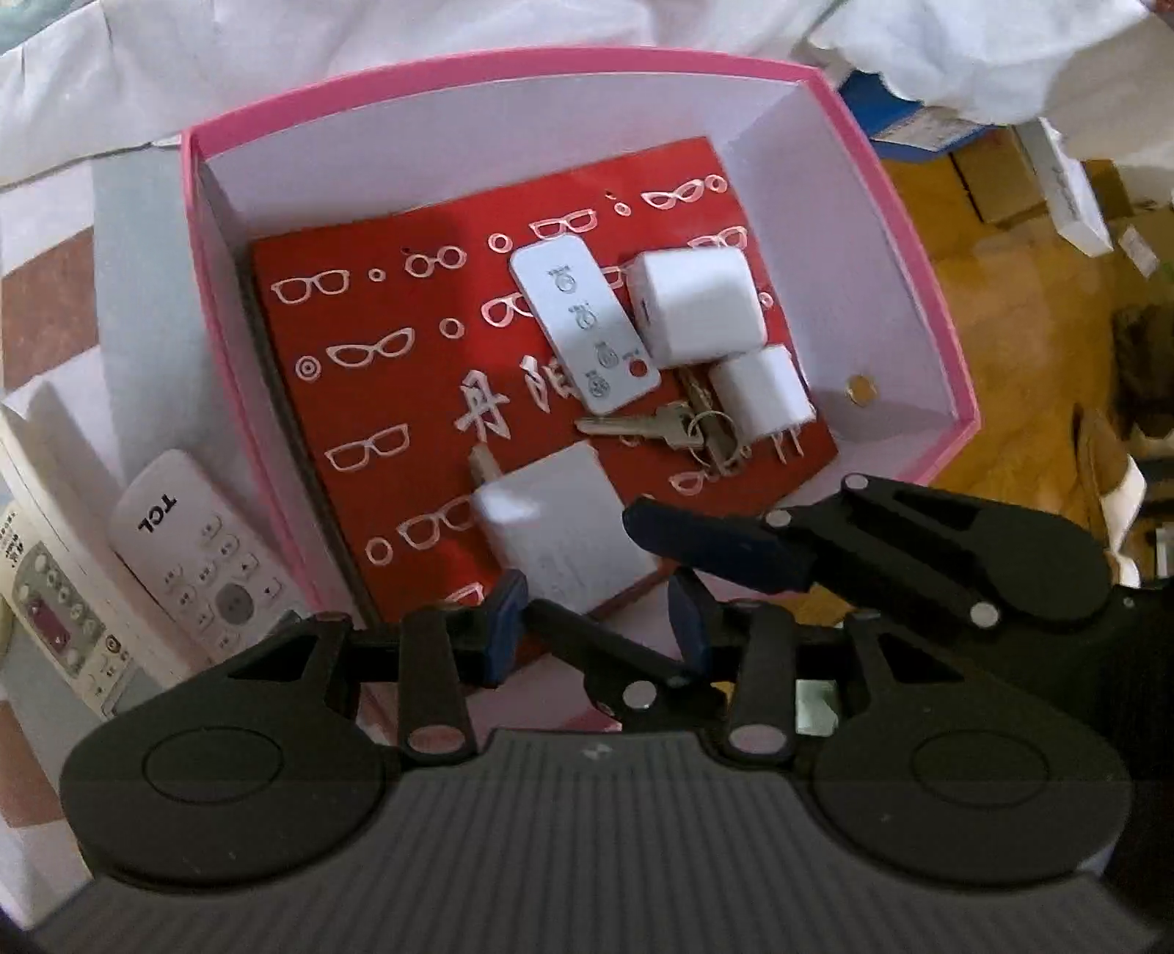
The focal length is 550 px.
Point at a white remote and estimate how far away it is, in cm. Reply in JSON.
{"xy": [588, 329], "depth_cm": 23.5}
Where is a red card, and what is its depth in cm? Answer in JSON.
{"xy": [393, 419], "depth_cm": 19.6}
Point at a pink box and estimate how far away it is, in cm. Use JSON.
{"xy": [385, 140], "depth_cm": 16.2}
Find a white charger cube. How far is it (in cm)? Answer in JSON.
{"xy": [695, 299], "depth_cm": 24.4}
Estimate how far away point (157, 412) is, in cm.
18.4
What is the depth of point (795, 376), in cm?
26.1
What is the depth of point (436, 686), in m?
0.073
